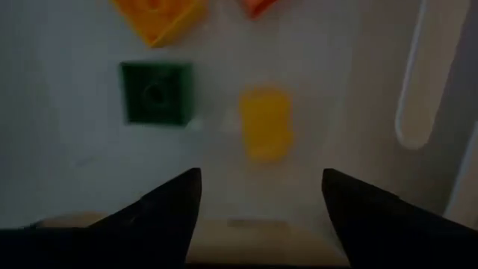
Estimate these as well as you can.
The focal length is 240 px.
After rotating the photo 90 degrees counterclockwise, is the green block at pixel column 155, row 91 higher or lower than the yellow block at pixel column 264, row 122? lower
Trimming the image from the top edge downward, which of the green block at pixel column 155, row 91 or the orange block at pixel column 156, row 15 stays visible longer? the green block
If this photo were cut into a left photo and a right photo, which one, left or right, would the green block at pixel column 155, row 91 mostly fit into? left
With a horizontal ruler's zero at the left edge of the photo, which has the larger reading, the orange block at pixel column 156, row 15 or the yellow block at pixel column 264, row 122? the yellow block
